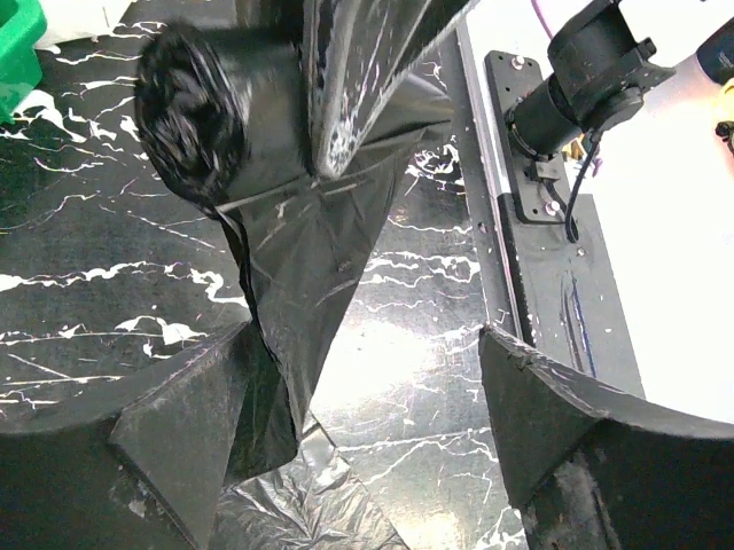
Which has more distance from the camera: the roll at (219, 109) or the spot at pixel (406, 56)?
the spot at pixel (406, 56)
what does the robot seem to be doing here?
It seems to be handling a roll of thin black plastic and pulling some of it loose.
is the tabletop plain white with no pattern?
No, it's dark with white veins.
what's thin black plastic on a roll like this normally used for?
Lining bins and holding trash
